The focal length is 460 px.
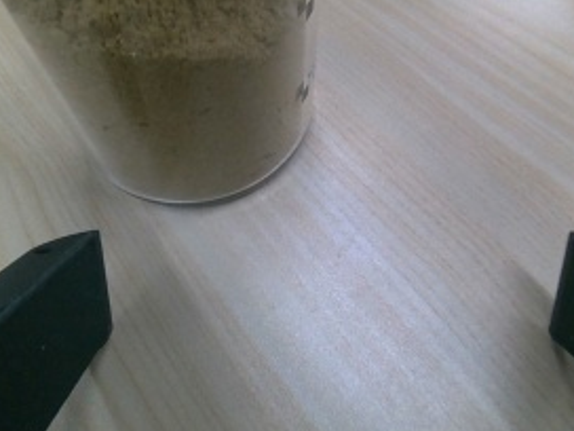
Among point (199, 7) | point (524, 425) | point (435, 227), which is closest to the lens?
point (199, 7)

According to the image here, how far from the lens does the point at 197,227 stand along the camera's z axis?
0.133 metres

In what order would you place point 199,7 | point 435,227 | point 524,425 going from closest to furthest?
1. point 199,7
2. point 524,425
3. point 435,227

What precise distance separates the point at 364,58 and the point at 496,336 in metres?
0.103

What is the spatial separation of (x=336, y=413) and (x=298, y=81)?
84 millimetres

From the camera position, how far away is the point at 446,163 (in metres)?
0.146

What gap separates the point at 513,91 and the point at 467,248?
0.067 metres

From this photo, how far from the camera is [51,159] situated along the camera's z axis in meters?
0.143

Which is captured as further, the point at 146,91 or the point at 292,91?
the point at 292,91

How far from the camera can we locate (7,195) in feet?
0.448

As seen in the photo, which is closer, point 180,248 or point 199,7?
point 199,7

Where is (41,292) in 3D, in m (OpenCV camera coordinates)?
(-0.037, 0.012, 0.069)

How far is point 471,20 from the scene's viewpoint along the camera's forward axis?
17.5 cm

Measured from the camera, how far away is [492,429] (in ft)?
0.358

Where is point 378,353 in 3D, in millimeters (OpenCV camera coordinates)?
(24, 35, 117)

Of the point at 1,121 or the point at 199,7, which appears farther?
the point at 1,121

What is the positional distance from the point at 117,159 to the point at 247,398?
0.071 metres

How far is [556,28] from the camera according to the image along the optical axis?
0.576 feet

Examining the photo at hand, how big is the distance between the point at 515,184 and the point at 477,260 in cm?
3.1

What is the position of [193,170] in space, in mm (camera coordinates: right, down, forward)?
(-25, -12, 122)

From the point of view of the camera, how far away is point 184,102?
0.102 metres

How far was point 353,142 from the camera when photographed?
148 millimetres

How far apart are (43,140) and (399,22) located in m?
0.133
